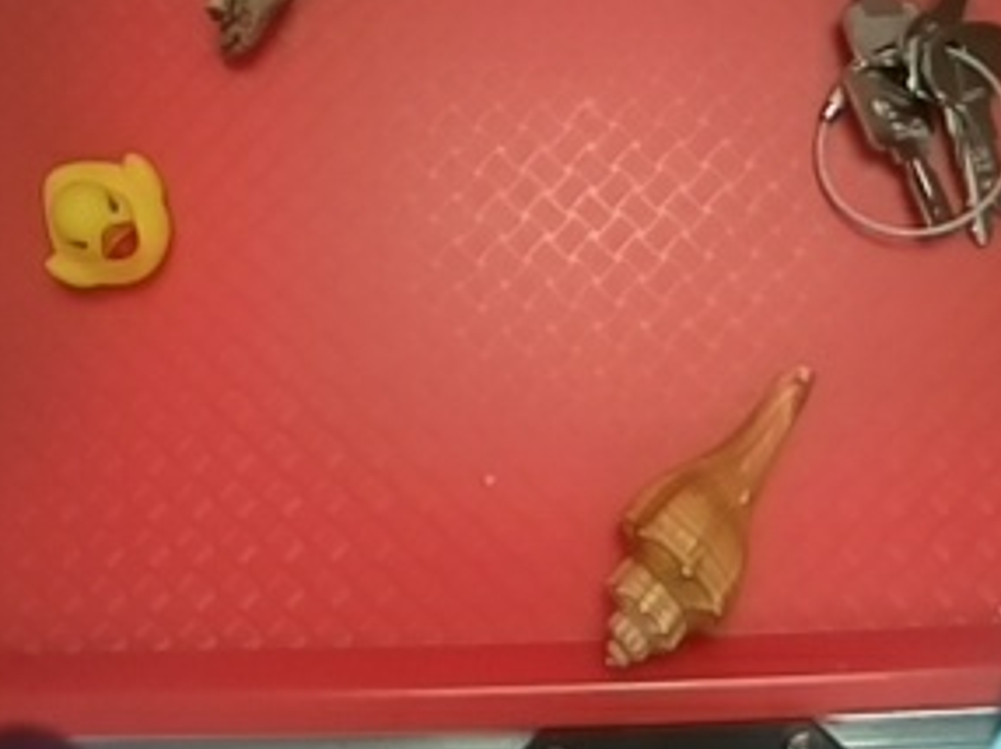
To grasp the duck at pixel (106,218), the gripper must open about 0.030 m.
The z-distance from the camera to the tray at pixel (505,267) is 0.297 m.
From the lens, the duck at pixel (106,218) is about 0.281 m away.
